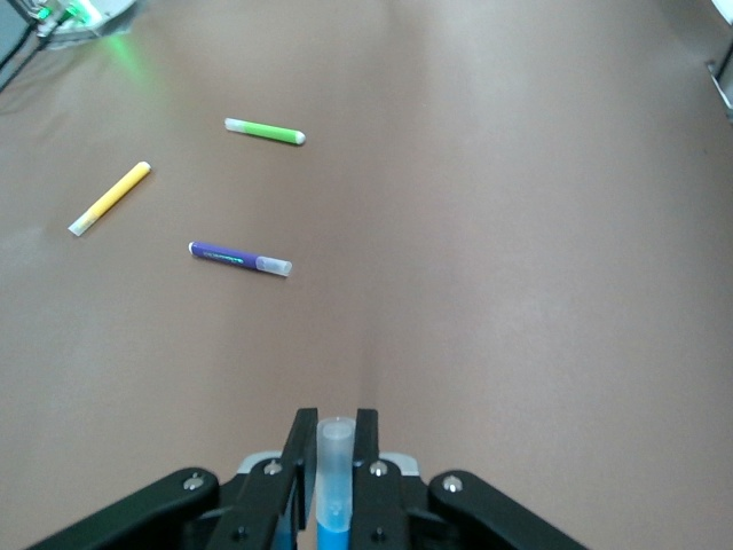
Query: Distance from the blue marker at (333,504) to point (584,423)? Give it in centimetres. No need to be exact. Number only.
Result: 25
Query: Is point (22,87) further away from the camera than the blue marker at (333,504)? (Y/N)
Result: Y
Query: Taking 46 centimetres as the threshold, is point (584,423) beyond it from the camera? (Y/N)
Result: N
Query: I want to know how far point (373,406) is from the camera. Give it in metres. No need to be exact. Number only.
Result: 0.37
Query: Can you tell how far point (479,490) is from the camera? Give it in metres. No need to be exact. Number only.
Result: 0.11
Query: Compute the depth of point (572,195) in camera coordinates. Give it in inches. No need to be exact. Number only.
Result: 17
